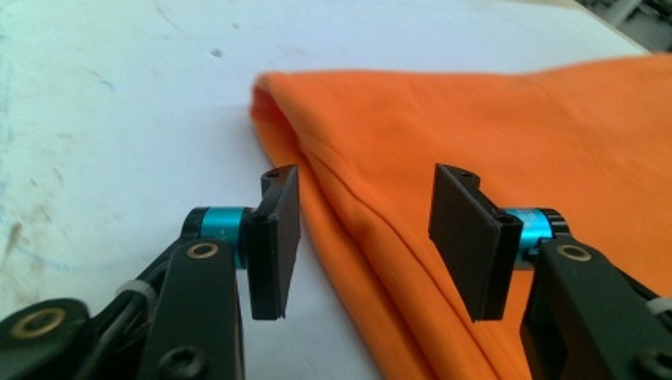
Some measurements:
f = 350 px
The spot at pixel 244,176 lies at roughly 14.6 centimeters from the camera.
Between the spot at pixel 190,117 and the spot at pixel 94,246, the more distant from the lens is the spot at pixel 190,117.
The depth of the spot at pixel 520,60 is 30.1 centimeters.
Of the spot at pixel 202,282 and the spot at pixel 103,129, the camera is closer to the spot at pixel 202,282.
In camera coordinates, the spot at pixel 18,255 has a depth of 10.5 centimeters.
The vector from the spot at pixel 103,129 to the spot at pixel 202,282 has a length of 11.6 centimeters.
